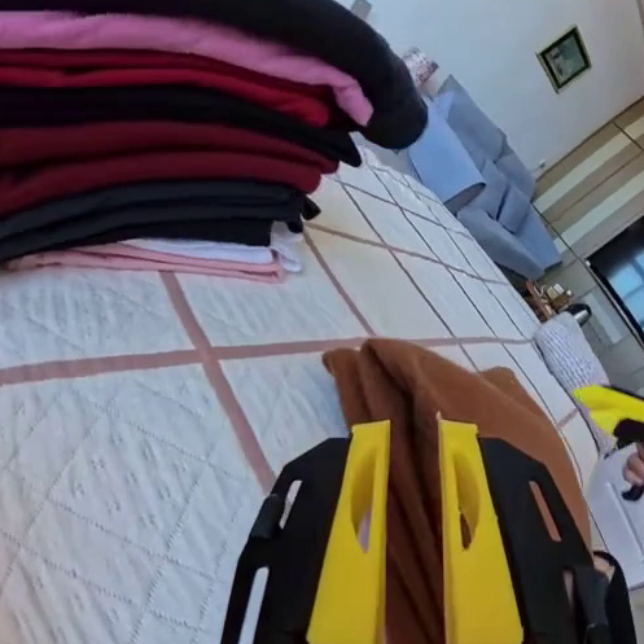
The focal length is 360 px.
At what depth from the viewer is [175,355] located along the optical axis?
0.771 ft

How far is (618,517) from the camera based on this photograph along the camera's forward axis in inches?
58.68

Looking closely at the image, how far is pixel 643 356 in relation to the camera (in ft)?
8.530

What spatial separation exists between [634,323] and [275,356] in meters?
3.898

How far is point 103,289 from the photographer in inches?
9.63

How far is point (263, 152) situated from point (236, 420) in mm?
184

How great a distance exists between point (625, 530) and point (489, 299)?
2.056 meters

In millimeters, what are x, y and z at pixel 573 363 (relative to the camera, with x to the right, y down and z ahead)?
(529, 60, 651)

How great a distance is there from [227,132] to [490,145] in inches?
113.78

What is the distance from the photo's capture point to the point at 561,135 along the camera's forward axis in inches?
117.88

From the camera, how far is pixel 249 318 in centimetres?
29.9

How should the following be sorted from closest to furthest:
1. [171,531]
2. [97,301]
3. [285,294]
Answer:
[171,531], [97,301], [285,294]

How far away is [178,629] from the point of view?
120 mm

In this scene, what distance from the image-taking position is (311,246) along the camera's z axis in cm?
44.2

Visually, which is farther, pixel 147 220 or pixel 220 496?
pixel 147 220

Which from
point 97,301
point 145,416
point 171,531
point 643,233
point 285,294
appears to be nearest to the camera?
point 171,531

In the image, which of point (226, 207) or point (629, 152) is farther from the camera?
point (629, 152)

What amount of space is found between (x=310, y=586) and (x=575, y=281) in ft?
13.192

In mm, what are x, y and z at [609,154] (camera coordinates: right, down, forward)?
(2776, -2008, 2922)

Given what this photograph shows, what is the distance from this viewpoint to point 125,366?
8.28 inches

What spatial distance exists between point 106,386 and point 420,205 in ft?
3.003

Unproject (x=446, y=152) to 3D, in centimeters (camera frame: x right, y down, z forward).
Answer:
(64.3, -100.2, 194.0)

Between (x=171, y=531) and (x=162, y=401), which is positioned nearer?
(x=171, y=531)
